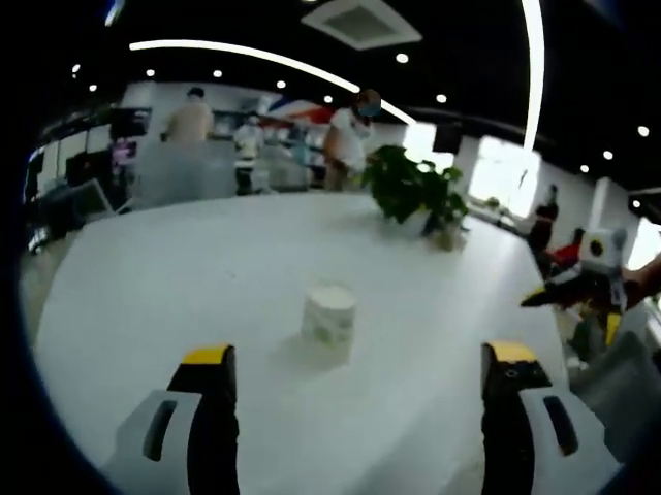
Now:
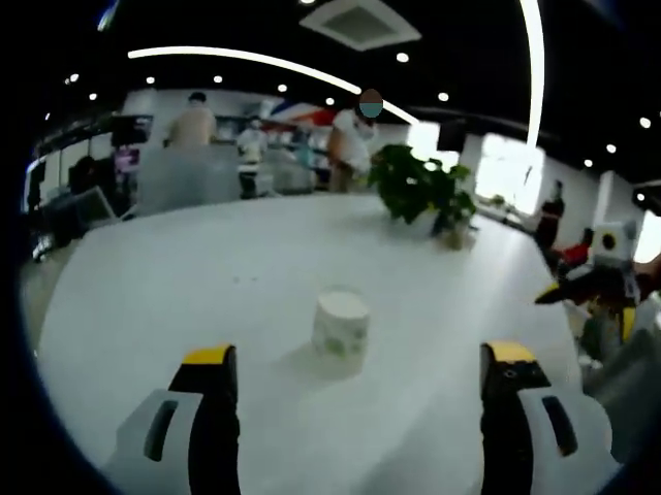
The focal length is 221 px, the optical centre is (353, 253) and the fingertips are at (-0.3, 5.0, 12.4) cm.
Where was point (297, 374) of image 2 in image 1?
[289, 365]
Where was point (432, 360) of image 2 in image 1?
[423, 357]
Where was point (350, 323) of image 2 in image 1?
[339, 314]
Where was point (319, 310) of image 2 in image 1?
[309, 303]
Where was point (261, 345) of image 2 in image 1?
[256, 340]
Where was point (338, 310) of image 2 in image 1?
[328, 301]
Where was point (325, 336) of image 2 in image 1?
[315, 328]
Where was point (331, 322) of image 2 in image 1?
[320, 313]
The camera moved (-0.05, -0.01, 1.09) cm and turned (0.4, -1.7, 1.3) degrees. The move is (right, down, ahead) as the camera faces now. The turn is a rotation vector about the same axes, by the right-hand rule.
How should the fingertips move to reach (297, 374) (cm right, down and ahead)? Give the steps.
Match in image 1: (289, 365)
Lens distortion: too large to triangulate
Depth ≈ 20.5 cm
Right of the camera ≈ -5.9 cm
Down from the camera ≈ 13.0 cm
From the fingertips = (right, down, depth) - fingertips = (-5.9, 13.0, 20.5) - (-0.3, 5.0, 12.4) = (-5.6, 8.0, 8.1) cm
Between the fingers? no
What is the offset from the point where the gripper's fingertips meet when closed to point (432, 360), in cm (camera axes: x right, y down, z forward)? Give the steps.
Match in image 1: (423, 357)
Lens distortion: too large to triangulate
Depth ≈ 24.8 cm
Right of the camera ≈ 10.2 cm
Down from the camera ≈ 13.8 cm
From the fingertips = (right, down, depth) - fingertips = (10.2, 13.8, 24.8) - (-0.3, 5.0, 12.4) = (10.5, 8.8, 12.4) cm
Between the fingers? no
